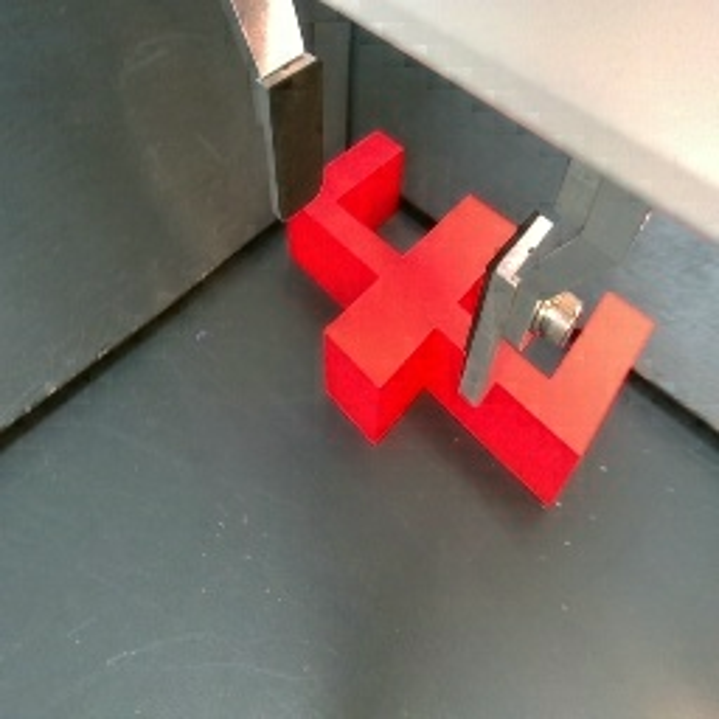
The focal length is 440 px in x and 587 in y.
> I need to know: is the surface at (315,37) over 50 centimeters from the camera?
No
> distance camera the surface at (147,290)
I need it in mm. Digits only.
202
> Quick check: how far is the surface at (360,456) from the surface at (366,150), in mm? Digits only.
128
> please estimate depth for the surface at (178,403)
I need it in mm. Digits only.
191
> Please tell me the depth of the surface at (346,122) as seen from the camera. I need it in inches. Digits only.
10.6
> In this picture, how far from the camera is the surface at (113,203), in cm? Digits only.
19.4
